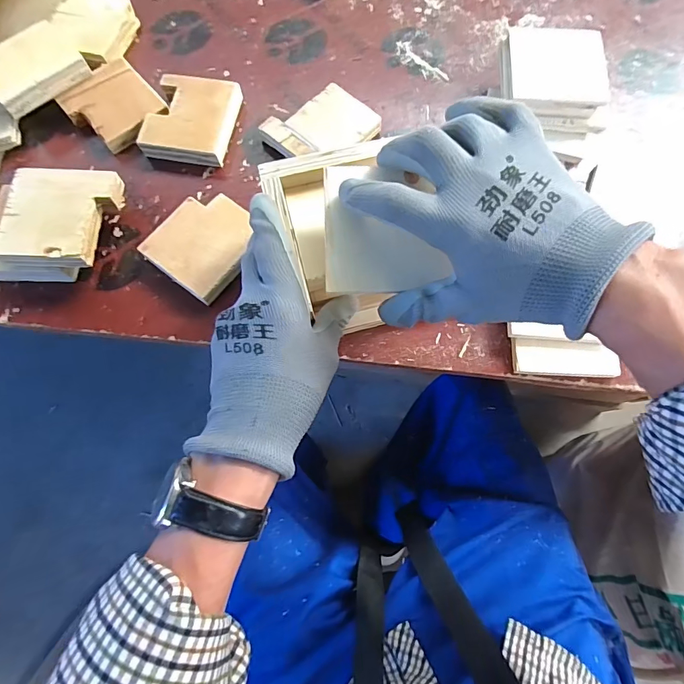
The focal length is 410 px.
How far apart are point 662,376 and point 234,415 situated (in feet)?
0.781

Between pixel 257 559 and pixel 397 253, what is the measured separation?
1.101ft

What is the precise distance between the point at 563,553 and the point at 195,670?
15.01 inches

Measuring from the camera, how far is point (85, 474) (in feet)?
3.550

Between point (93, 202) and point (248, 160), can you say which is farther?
point (248, 160)

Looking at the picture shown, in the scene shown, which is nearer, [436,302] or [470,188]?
[470,188]

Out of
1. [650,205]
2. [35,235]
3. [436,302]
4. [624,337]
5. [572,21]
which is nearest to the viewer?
[624,337]

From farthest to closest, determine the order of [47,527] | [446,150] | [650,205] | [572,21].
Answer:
1. [47,527]
2. [572,21]
3. [650,205]
4. [446,150]

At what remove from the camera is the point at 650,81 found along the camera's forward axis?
44.6 centimetres

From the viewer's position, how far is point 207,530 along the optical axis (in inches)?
8.94

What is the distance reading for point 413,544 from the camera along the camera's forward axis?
44.8 cm

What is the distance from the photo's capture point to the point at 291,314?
26.2 centimetres

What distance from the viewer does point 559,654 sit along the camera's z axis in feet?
1.160

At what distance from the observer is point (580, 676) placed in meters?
0.348

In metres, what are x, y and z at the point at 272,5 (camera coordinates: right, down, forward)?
(-0.079, -0.390, 0.491)

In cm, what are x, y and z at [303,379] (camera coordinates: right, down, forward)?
(-2.4, 2.4, 26.7)

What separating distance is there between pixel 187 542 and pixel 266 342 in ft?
0.395

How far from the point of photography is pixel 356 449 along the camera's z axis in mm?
989

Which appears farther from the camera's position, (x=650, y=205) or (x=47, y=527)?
(x=47, y=527)

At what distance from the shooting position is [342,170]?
289 mm

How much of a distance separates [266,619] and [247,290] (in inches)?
12.56

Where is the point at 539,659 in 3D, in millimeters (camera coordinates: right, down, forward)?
(173, 277, 347)

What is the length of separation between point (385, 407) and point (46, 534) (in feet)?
2.890
